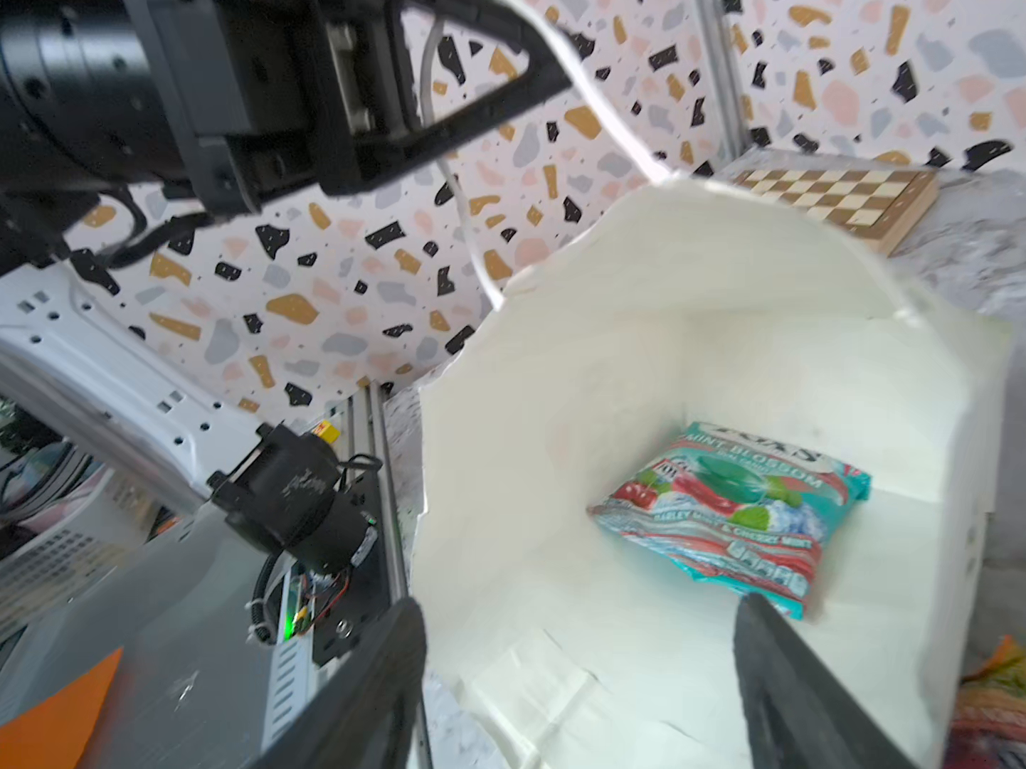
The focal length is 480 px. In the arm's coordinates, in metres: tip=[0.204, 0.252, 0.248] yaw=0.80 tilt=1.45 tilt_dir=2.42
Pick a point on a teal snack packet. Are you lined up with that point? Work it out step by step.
Teal snack packet: at (740, 502)
Spot straight below the gripper: below the image
Offset right in the image ≈ 0.037 m
Offset up in the image ≈ 0.143 m
Image right, in the arm's axes = (cos(yaw), sin(yaw)) = (cos(0.80), sin(0.80)) = (0.697, 0.717)
Image up, in the arm's axes = (-sin(yaw), cos(yaw)) = (-0.717, 0.697)
Move = offset right × image right + offset up × image up = 0.037 × (0.697, 0.717) + 0.143 × (-0.717, 0.697) = (-0.077, 0.126) m
Goal = tip + move = (0.204, 0.252) + (-0.077, 0.126) = (0.127, 0.378) m
Length of the move = √((-0.077)² + 0.126²) = 0.148 m
Lined up (within 0.02 m)? 0.148 ≥ 0.02, so no
